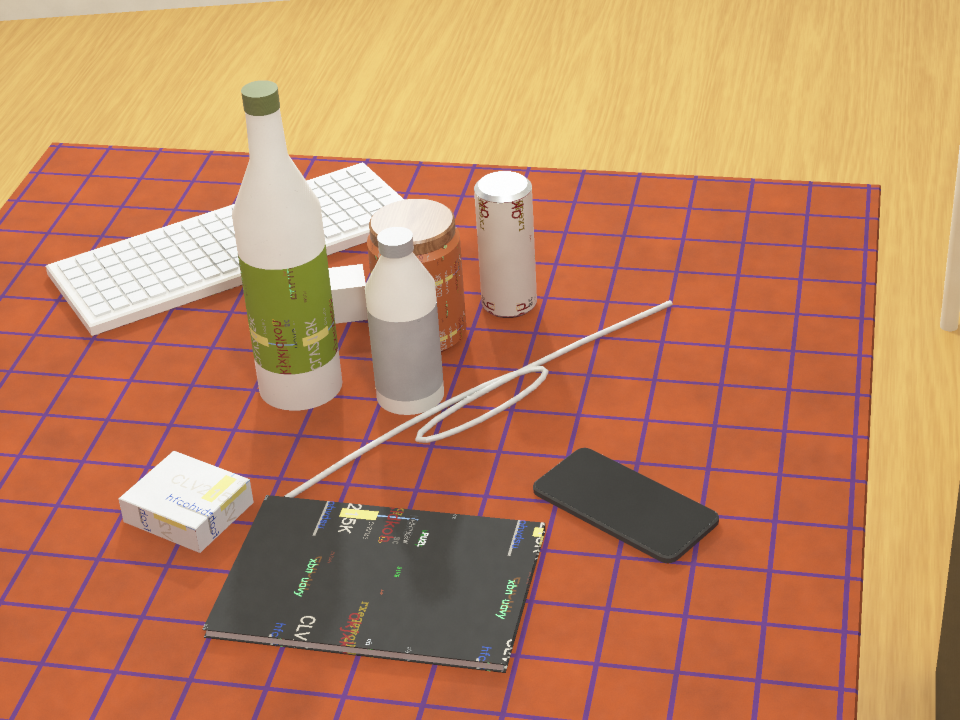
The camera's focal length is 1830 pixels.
**Question:** Distance between the can at (506,244) and pixel (303,346) please
Give it in m.
**Answer:** 0.22m

**Question:** Work out how far the can at (506,244) is from the camera's viewpoint. Give it in m.
**Answer:** 1.69m

**Question:** distance camera the book at (380,583)
Give it in m.
**Answer:** 1.44m

**Question:** Which of these two is further from the camera: the keyboard at (200,255), the bottle at (403,327)?
**Answer:** the keyboard

**Question:** Do you think pixel (439,208) or pixel (801,682) is closer to the camera?
**Answer:** pixel (801,682)

**Question:** quick q: pixel (457,301) under 0.89m from the cam? Reply YES or NO.
**Answer:** NO

